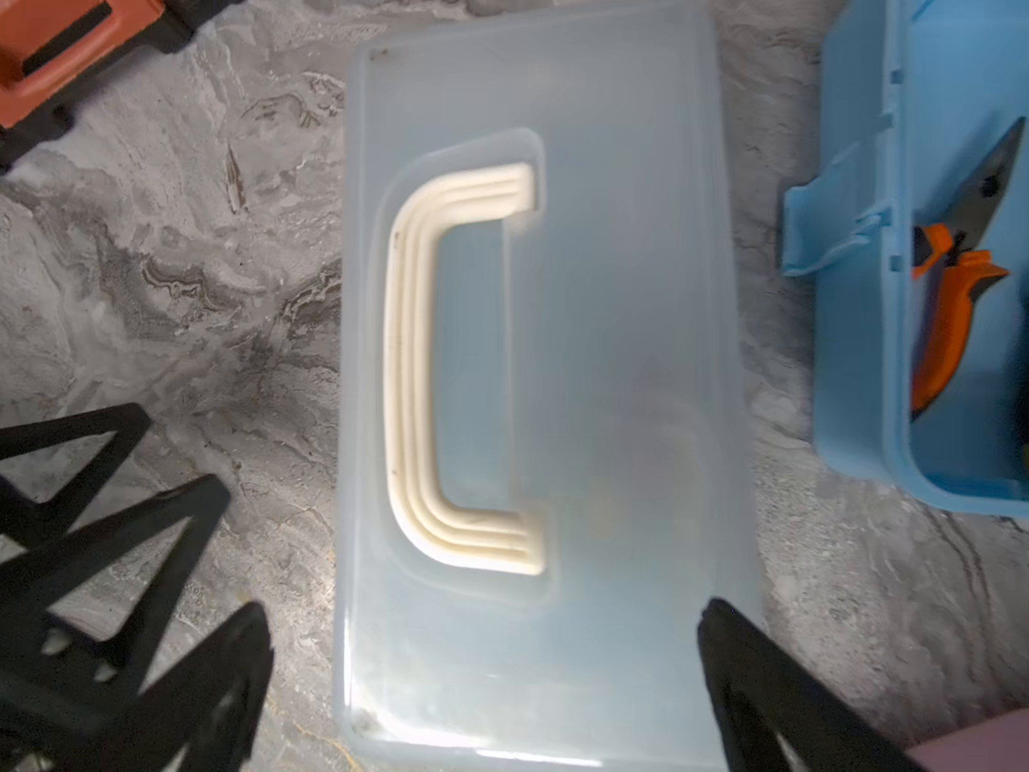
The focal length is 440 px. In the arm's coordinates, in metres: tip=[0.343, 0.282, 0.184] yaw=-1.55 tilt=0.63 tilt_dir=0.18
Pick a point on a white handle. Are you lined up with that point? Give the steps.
White handle: pixel (466, 538)
Going straight down, the gripper lands at: (516, 555)
Gap right in the picture ≈ -0.019 m
Gap up in the picture ≈ 0.006 m
Picture right, in the arm's axes = (cos(yaw), sin(yaw)) = (cos(-1.55), sin(-1.55)) = (0.021, -1.000)
Picture up, in the arm's axes = (-sin(yaw), cos(yaw)) = (1.000, 0.021)
Move = gap right × picture right + gap up × picture up = -0.019 × (0.021, -1.000) + 0.006 × (1.000, 0.021) = (0.006, 0.019) m
New position = tip + move = (0.343, 0.282) + (0.006, 0.019) = (0.349, 0.301) m
Length of the move = √(0.006² + 0.019²) = 0.01992 m
Lined up (within 0.02 m)? 0.01992 < 0.02, so yes
